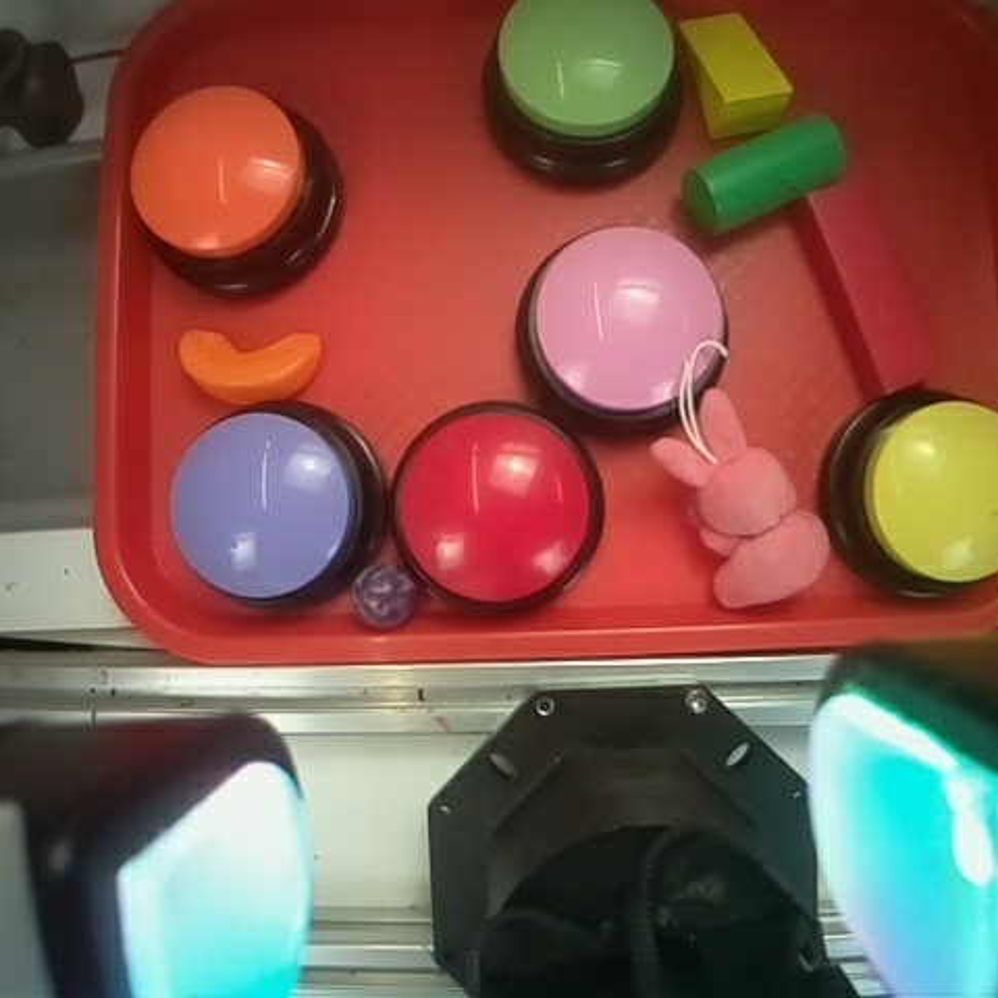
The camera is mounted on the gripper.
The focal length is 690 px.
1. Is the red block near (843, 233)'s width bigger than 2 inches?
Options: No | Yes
No
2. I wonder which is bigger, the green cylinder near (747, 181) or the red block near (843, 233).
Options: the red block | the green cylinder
the red block
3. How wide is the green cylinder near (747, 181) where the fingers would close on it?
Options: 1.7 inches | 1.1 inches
1.1 inches
